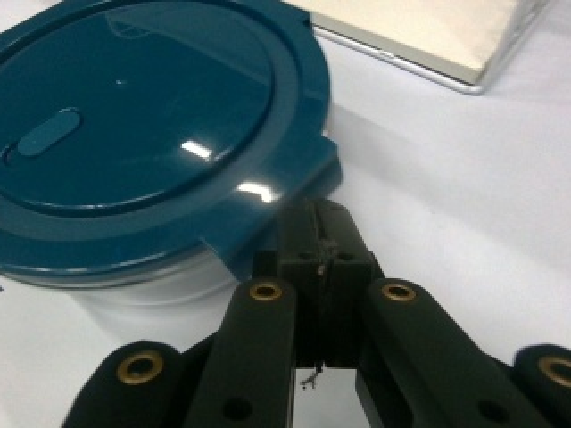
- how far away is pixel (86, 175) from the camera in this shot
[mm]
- Approx. 96mm.
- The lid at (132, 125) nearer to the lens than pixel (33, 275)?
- No.
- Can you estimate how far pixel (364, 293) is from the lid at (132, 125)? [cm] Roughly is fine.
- Approx. 8cm.
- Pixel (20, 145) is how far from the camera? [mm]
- Approx. 110mm.
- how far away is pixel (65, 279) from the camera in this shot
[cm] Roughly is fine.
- Approx. 8cm.
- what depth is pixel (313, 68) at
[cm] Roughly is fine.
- Approx. 12cm.
